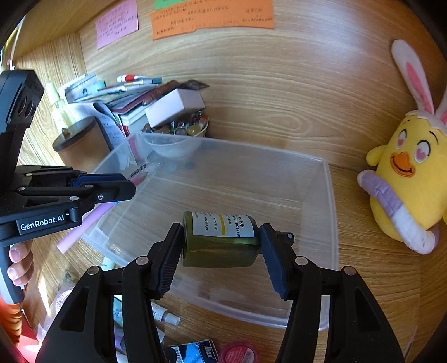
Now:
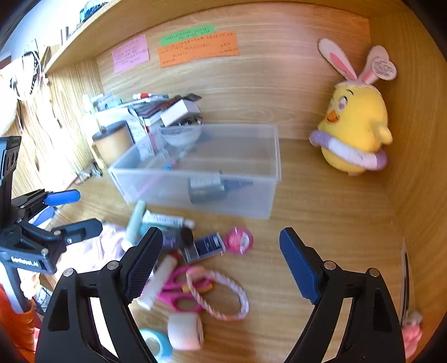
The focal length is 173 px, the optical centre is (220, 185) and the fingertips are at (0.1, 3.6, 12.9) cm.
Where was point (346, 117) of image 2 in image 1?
[423, 175]
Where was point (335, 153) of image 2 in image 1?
[397, 229]
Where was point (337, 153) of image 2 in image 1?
[399, 229]
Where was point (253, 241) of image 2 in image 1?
[259, 357]
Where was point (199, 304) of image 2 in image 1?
out of view
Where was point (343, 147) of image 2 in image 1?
[411, 225]
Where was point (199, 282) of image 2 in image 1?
out of view
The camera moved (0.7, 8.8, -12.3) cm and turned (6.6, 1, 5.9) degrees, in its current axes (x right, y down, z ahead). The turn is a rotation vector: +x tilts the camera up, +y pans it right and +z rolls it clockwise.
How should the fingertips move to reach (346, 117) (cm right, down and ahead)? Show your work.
Match in image 1: (423, 175)
Lens distortion: too large to triangulate
Estimated depth ≈ 20.8 cm
Right of the camera ≈ 20.3 cm
Down from the camera ≈ -10.9 cm
Offset = (right, down, depth) - fingertips = (20.3, -10.9, 20.8) - (0.1, 3.6, 12.9) = (20.2, -14.5, 7.9) cm
If I closed now, would that point be between the fingertips? no
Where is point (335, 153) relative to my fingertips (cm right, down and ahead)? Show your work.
Match in image 1: (397, 229)
Lens distortion: too large to triangulate
Estimated depth ≈ 22.2 cm
Right of the camera ≈ 18.0 cm
Down from the camera ≈ -4.9 cm
Offset = (right, down, depth) - fingertips = (18.0, -4.9, 22.2) - (0.1, 3.6, 12.9) = (17.9, -8.5, 9.3) cm
If I closed now, would that point be between the fingertips? no
